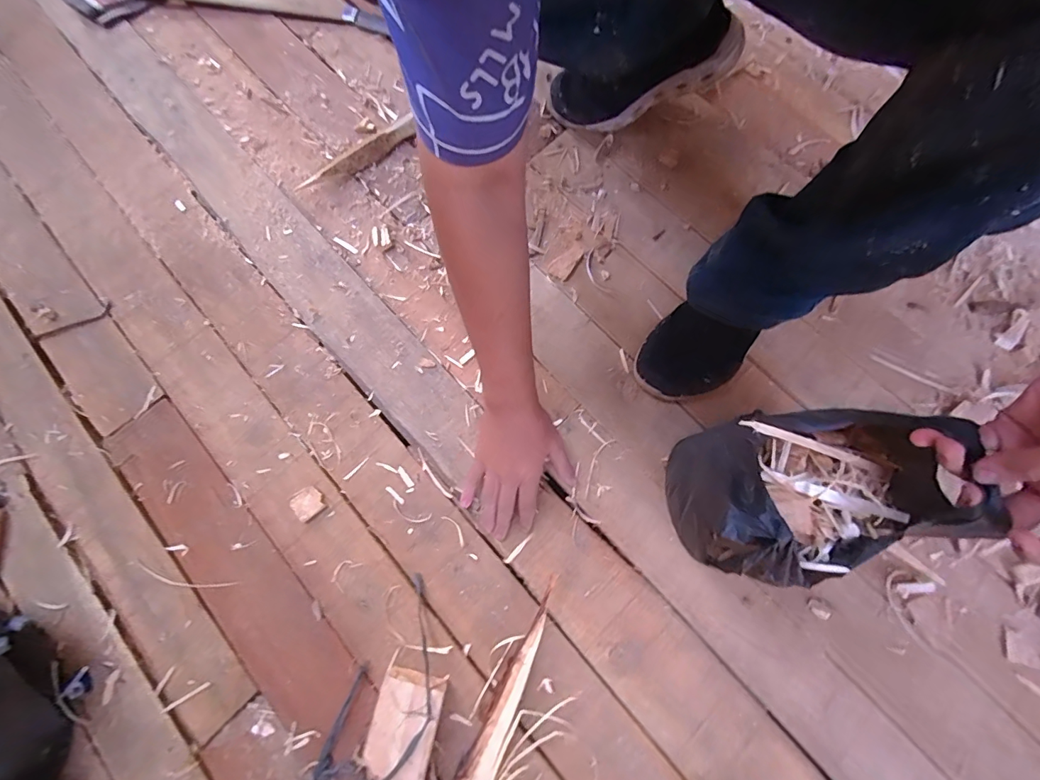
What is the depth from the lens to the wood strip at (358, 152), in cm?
61.2
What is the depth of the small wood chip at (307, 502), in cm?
49.7
